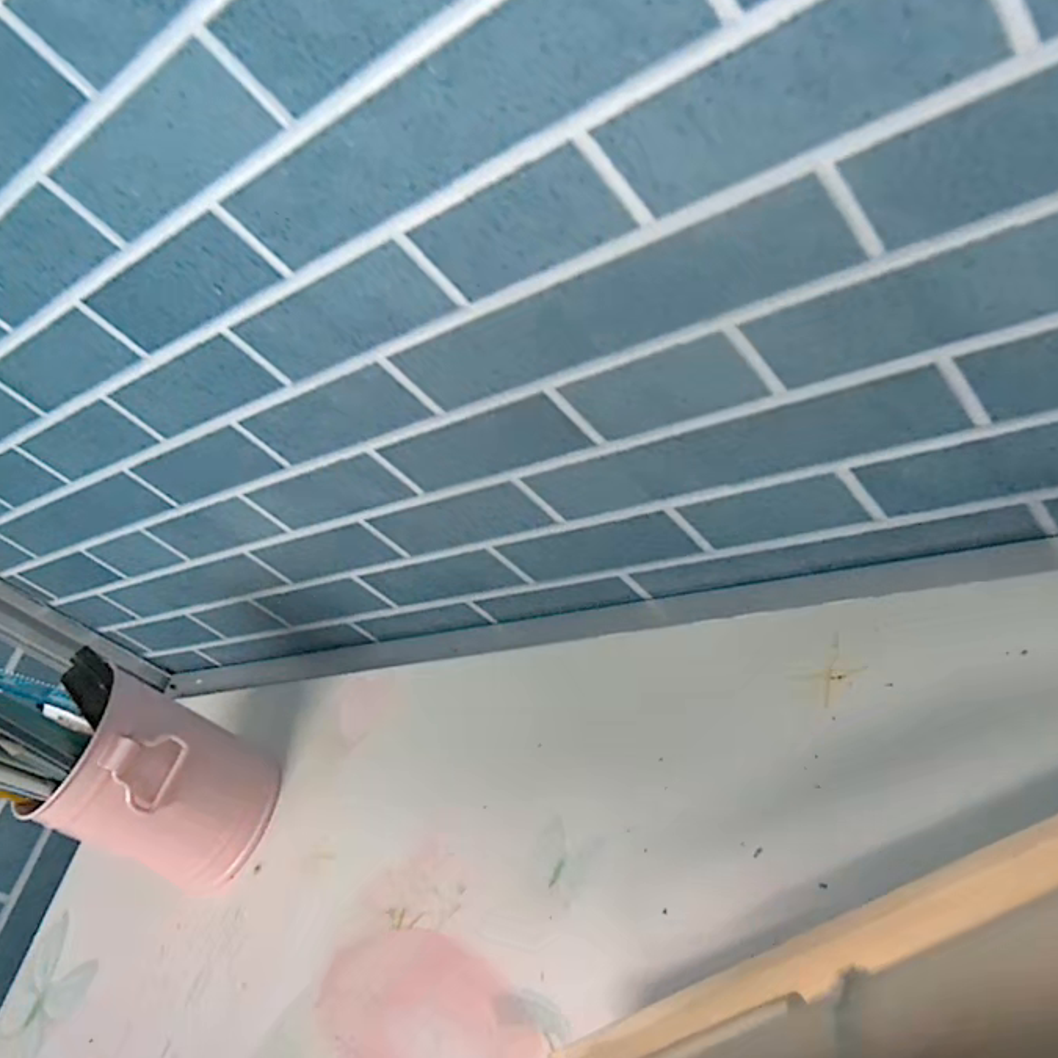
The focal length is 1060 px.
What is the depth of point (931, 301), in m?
0.346
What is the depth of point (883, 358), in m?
0.371
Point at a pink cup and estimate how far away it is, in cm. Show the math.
Location: (171, 793)
Edge pixels: (86, 751), (258, 841)
Size in pixels = √((258 - 86)² + (841 - 751)²) = 194 px
Actual size ≈ 11.2 cm
Depth = focal length · actual size / size in pixels = 1060 · 11.2 / 194 = 61.2 cm
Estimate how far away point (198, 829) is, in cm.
63.1
